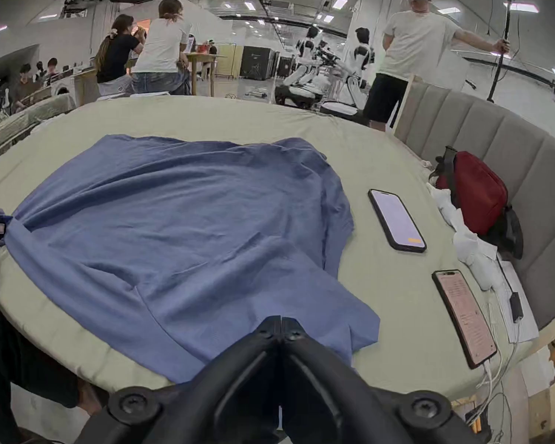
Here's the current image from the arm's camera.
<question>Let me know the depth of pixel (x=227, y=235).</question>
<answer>Estimated at 255 mm.</answer>
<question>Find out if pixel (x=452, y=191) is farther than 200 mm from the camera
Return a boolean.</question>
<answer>True</answer>
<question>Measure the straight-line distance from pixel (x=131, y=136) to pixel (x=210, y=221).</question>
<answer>Looks like 433 mm.</answer>
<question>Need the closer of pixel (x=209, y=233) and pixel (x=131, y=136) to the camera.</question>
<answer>Pixel (x=209, y=233) is nearer.</answer>
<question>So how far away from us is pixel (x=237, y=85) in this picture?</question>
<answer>It's about 4837 mm away.</answer>
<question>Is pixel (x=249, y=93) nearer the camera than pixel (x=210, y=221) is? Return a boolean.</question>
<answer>False</answer>
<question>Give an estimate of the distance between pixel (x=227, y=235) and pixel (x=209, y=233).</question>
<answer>Somewhere around 23 mm.</answer>
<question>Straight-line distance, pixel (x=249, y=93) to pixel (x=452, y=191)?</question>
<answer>Straight line: 4501 mm.</answer>
